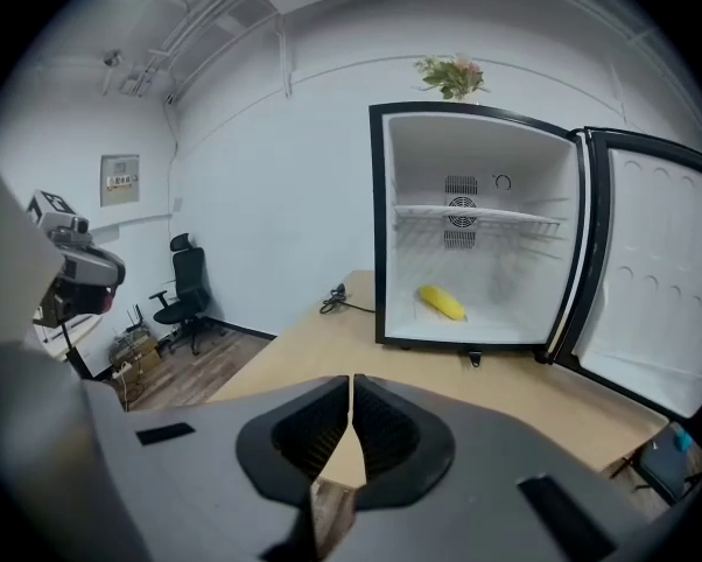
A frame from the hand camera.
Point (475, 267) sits 452 millimeters from the camera.
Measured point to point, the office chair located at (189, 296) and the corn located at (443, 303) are 2196 millimeters apart.
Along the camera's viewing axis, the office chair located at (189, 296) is 1464 millimeters out.
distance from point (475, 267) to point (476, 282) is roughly 47 millimeters
